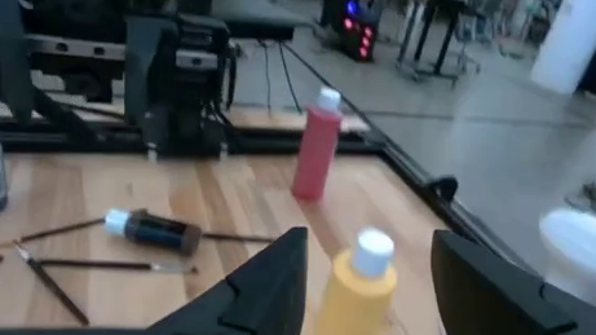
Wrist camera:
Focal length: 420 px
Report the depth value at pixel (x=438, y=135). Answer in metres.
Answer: 3.43 m
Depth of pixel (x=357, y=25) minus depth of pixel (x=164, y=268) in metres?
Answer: 4.45 m
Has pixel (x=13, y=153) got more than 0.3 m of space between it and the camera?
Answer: yes
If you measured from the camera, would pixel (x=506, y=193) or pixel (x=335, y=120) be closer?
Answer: pixel (x=335, y=120)
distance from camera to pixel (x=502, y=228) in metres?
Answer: 2.36 m
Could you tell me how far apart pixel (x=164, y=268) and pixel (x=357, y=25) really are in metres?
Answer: 4.87 m
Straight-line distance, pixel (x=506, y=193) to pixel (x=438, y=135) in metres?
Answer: 0.84 m
